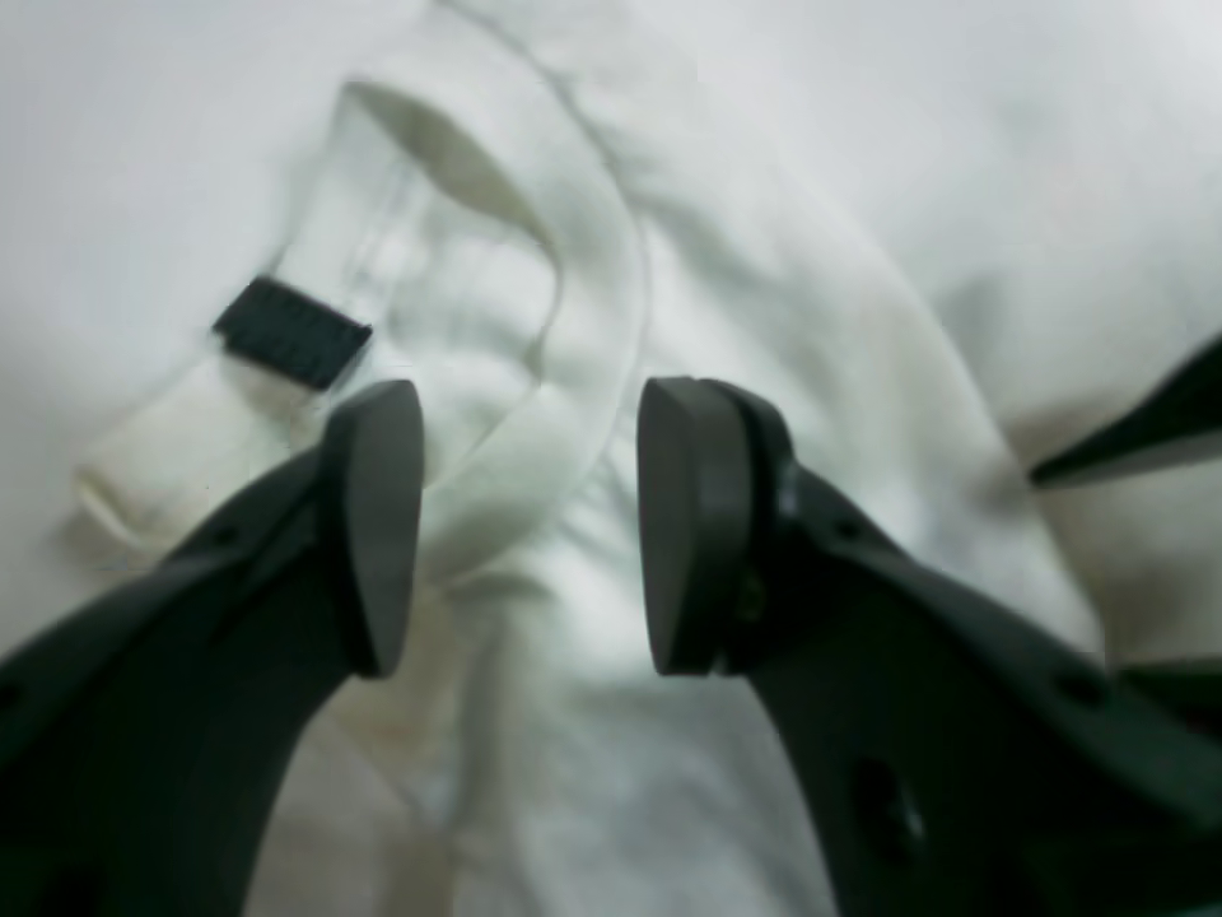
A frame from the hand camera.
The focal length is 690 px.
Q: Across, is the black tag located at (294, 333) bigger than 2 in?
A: nope
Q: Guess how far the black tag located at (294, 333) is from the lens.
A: 21.4 cm
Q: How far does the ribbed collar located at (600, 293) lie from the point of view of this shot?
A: 19.8 cm
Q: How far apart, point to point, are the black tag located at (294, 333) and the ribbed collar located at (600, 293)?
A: 9.5 cm
